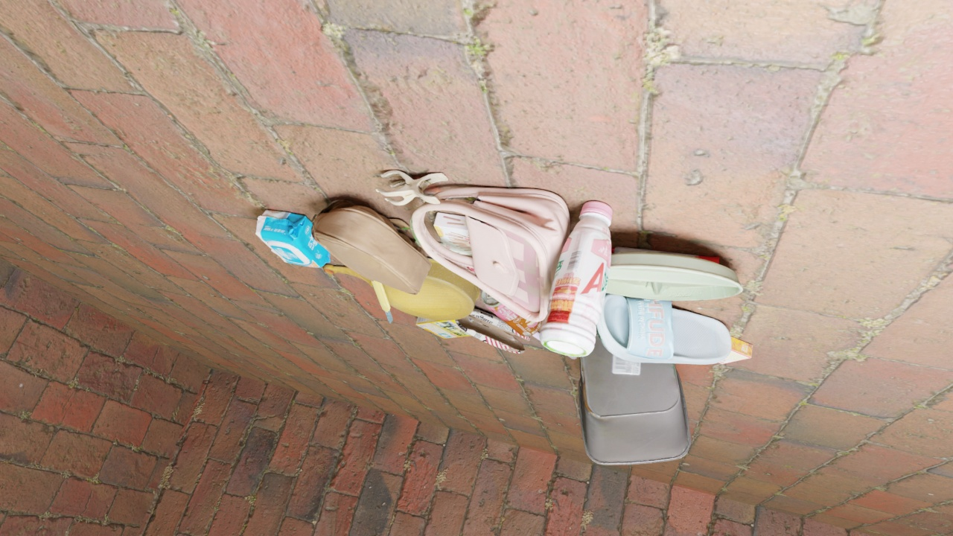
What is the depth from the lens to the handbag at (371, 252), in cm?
111.6
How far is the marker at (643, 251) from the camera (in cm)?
95.1
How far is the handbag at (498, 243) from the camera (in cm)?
96.4
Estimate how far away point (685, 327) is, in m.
1.044
